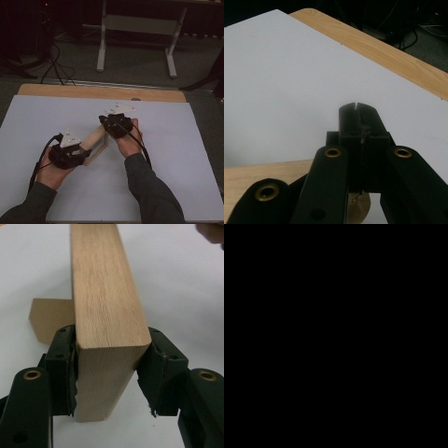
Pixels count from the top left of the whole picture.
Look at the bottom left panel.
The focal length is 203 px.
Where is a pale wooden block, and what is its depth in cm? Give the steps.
Position in the image: (103, 298)
Edge pixels: (75, 323), (146, 320)
Size in the image = √((146 − 75)² + (323 − 320)²) = 71 px
Physical size ≈ 2.6 cm
Depth = focal length × physical size / size in the image = 203 × 2.6 / 71 = 7.4 cm
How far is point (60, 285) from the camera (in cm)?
26.1
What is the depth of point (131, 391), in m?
0.186
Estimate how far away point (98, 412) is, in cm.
14.8
